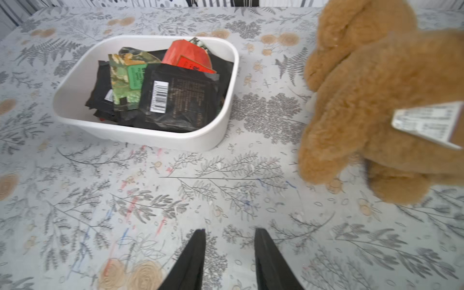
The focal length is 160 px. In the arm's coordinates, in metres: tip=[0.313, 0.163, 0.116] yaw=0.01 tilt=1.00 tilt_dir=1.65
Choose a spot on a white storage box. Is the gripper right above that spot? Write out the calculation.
White storage box: at (73, 113)
Spot straight below the gripper: (239, 243)
Gap right in the picture ≈ -0.235 m
Gap up in the picture ≈ 0.148 m
Picture right, in the arm's axes = (cos(yaw), sin(yaw)) = (cos(0.01), sin(0.01)) = (1.000, 0.010)
Picture up, in the arm's axes = (-sin(yaw), cos(yaw)) = (-0.010, 1.000)
Move = gap right × picture right + gap up × picture up = -0.235 × (1.000, 0.010) + 0.148 × (-0.010, 1.000) = (-0.236, 0.146) m
Goal = tip + move = (0.313, 0.163) + (-0.236, 0.146) = (0.077, 0.309) m
Distance to move = √((-0.236)² + 0.146²) = 0.278 m
Lined up (within 0.02 m)? 0.278 ≥ 0.02, so no
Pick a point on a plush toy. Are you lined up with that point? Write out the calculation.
Plush toy: at (403, 71)
Spot straight below the gripper: (239, 243)
Gap right in the picture ≈ 0.114 m
Gap up in the picture ≈ 0.087 m
Picture right, in the arm's axes = (cos(yaw), sin(yaw)) = (cos(0.01), sin(0.01)) = (1.000, 0.010)
Picture up, in the arm's axes = (-sin(yaw), cos(yaw)) = (-0.010, 1.000)
Move = gap right × picture right + gap up × picture up = 0.114 × (1.000, 0.010) + 0.087 × (-0.010, 1.000) = (0.113, 0.088) m
Goal = tip + move = (0.313, 0.163) + (0.113, 0.088) = (0.426, 0.251) m
Distance to move = √(0.113² + 0.088²) = 0.143 m
Lined up (within 0.02 m)? 0.143 ≥ 0.02, so no
